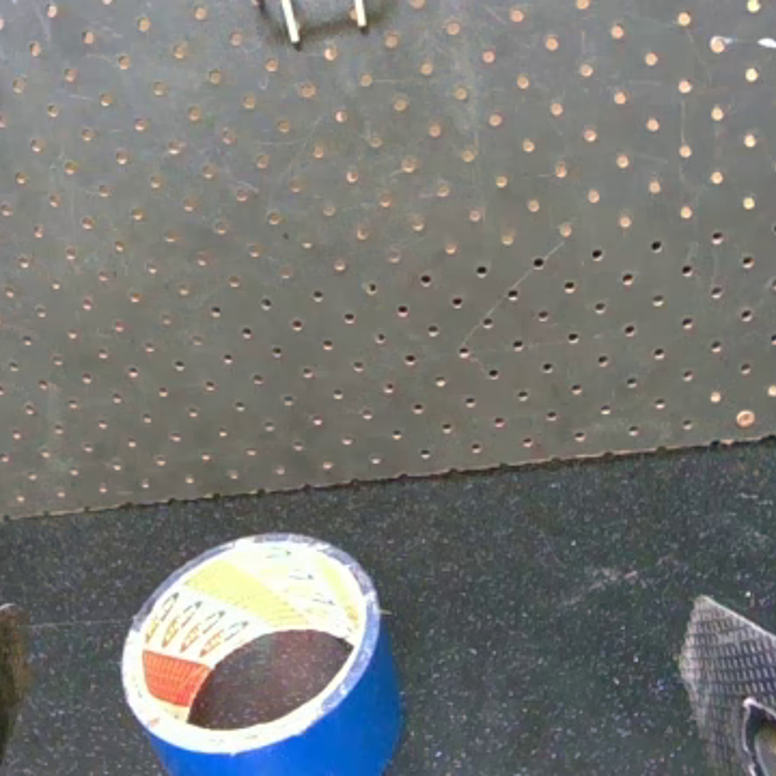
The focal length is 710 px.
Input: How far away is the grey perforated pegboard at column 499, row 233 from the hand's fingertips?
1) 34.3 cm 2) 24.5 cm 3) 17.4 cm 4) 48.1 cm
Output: 2
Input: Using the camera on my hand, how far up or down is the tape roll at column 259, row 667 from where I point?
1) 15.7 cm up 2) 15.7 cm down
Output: 2
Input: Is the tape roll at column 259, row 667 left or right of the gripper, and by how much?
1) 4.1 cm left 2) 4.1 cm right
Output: 1
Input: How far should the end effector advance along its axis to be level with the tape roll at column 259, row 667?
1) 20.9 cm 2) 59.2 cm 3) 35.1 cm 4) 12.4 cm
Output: 4
